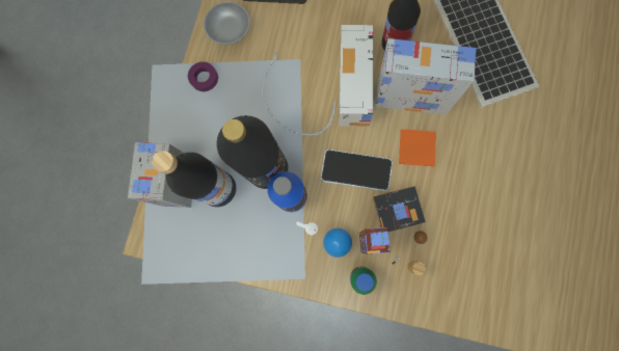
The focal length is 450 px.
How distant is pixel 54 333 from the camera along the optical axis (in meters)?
1.748

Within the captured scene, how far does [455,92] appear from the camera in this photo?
0.799 meters

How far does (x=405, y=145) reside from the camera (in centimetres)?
91.7

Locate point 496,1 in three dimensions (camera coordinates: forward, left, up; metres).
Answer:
(0.947, -0.410, 0.381)

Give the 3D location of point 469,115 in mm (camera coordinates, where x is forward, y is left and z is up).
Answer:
(926, -338, 127)

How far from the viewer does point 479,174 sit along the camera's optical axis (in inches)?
35.66

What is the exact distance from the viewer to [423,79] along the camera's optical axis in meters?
0.758

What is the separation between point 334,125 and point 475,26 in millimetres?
371

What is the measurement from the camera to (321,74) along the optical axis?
960 mm

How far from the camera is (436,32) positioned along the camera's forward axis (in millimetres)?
959

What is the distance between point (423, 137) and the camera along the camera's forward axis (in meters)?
0.918

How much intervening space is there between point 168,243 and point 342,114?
43.4cm

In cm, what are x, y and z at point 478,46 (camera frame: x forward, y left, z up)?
(93.1, -36.0, 27.7)

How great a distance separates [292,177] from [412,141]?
281 mm

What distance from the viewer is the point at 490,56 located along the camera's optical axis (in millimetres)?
926
